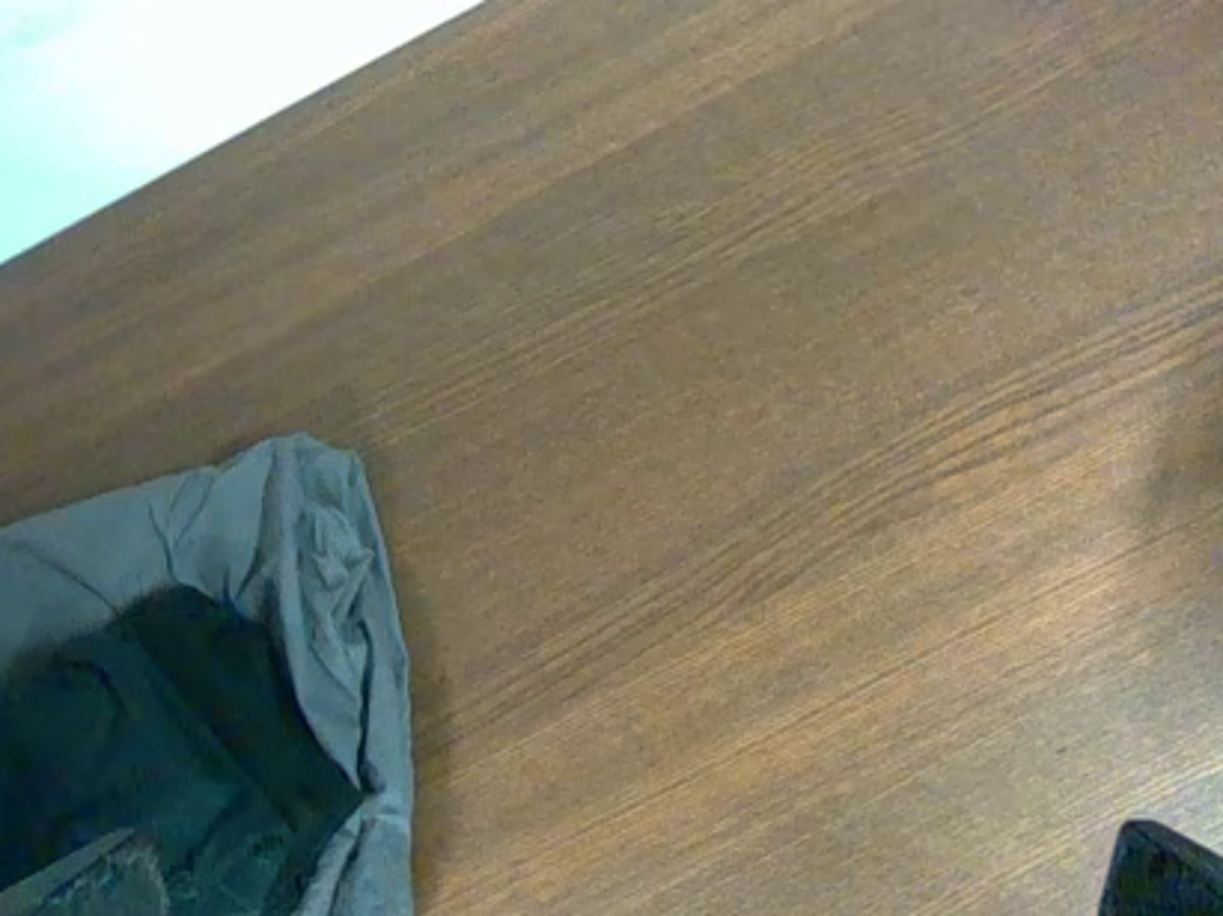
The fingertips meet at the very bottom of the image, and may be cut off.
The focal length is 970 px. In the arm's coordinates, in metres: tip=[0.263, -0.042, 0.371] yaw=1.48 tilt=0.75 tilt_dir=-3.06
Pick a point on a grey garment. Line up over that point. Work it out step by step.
Grey garment: pixel (254, 530)
Spot straight below the gripper: (769, 830)
Error right in the picture ≈ -0.253 m
Error up in the picture ≈ 0.143 m
Picture right, in the arm's axes = (cos(yaw), sin(yaw)) = (cos(1.48), sin(1.48)) = (0.091, 0.996)
Picture up, in the arm's axes = (-sin(yaw), cos(yaw)) = (-0.996, 0.091)
Move = error right · picture right + error up · picture up = -0.253 · (0.091, 0.996) + 0.143 · (-0.996, 0.091) = (-0.165, -0.239) m
Goal = tip + move = (0.263, -0.042) + (-0.165, -0.239) = (0.098, -0.281) m
Distance to move = √((-0.165)² + (-0.239)²) = 0.290 m
Lined up already (within 0.02 m)? 0.290 ≥ 0.02, so no
